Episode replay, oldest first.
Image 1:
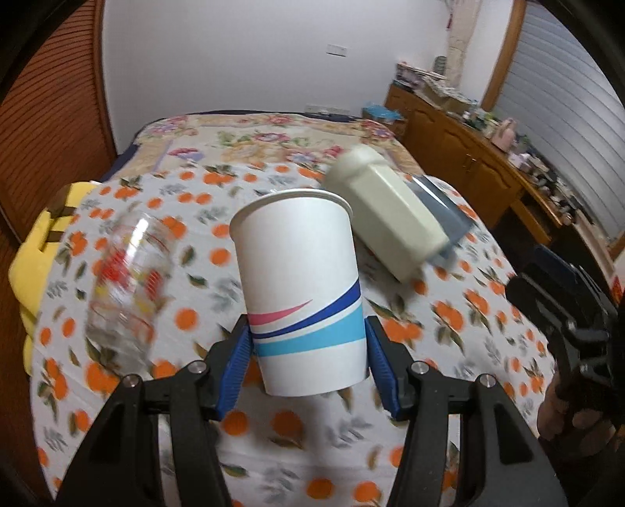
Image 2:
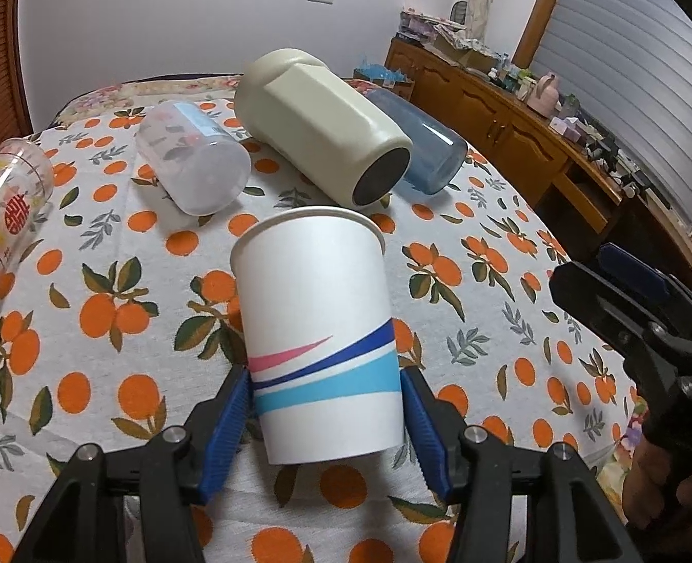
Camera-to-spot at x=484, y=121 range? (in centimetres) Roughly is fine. 134 cm
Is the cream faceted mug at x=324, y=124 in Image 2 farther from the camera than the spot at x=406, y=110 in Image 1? no
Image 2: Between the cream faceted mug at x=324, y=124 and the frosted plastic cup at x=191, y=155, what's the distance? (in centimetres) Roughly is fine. 9 cm
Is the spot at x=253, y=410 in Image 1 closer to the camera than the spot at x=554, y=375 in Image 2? yes
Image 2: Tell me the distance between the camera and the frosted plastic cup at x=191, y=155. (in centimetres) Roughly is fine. 15 cm
